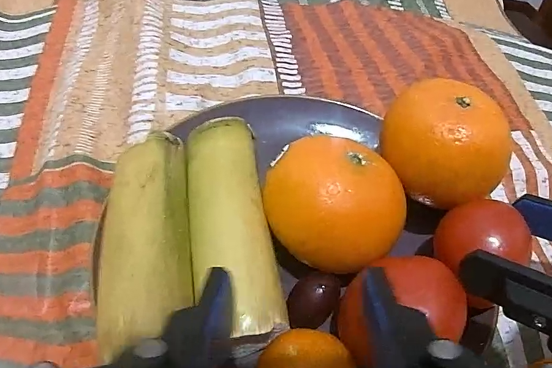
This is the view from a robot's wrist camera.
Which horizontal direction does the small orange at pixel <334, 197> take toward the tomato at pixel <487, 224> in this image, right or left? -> right
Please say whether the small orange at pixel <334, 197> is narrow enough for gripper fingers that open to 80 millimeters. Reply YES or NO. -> YES
